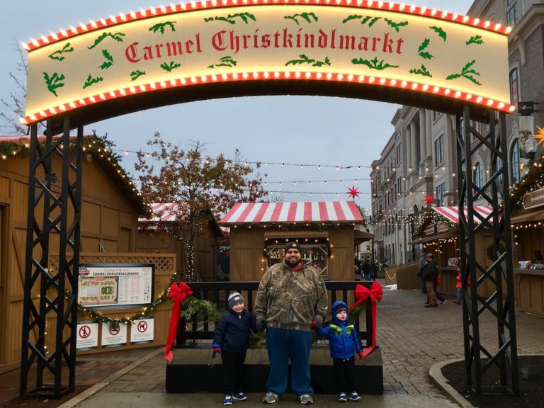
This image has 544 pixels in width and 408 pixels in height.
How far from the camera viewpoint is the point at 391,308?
53.3 feet

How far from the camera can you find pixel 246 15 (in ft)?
20.6

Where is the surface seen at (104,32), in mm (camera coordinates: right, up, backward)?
(-2097, 2150, -6453)

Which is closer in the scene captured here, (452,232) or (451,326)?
(451,326)

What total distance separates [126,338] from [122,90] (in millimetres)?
4771

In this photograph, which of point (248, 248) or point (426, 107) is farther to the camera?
point (248, 248)

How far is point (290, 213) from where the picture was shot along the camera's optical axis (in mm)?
16062

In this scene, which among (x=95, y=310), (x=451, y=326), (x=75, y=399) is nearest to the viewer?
(x=75, y=399)

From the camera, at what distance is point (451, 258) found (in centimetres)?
2041

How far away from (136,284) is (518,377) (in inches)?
247

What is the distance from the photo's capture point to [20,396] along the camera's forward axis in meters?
6.04

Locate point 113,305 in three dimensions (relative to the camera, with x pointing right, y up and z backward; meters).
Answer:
(-2.75, -1.77, -8.97)

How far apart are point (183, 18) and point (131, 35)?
2.23 feet

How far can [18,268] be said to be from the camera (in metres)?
7.96

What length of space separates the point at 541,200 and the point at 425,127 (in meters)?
30.9

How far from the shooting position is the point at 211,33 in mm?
6309

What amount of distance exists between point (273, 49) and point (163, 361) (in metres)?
5.06

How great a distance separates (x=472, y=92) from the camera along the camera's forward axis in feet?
20.2

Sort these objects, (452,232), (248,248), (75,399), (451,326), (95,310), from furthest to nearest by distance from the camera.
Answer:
(452,232)
(248,248)
(451,326)
(95,310)
(75,399)

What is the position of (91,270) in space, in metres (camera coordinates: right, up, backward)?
(-3.05, -1.12, -8.73)

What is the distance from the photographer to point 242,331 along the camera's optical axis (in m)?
5.68

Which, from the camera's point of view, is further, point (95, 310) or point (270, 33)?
point (95, 310)

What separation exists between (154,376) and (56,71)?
4216mm
